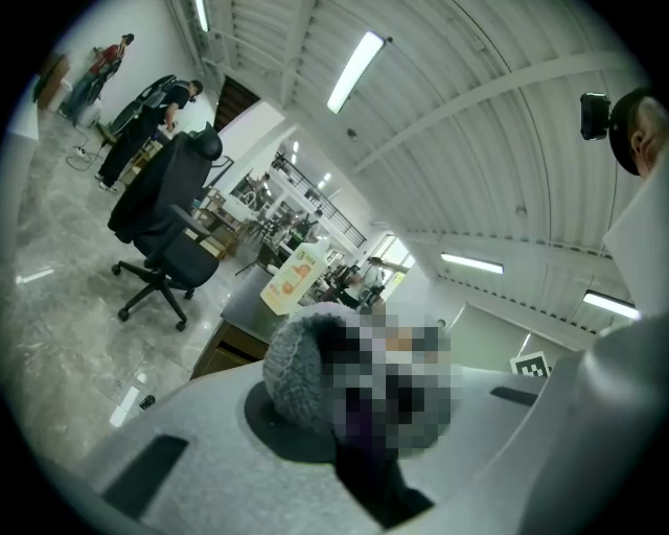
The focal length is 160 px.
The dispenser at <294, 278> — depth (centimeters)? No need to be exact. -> Its depth is about 46 cm.
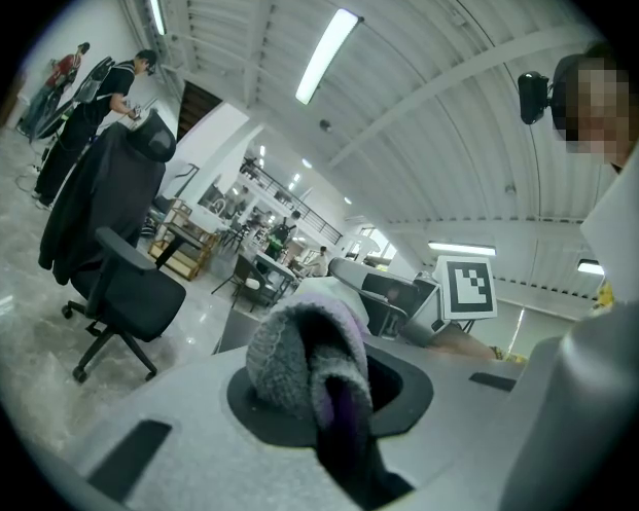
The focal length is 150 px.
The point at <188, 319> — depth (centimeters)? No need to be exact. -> Its depth is about 116 cm.
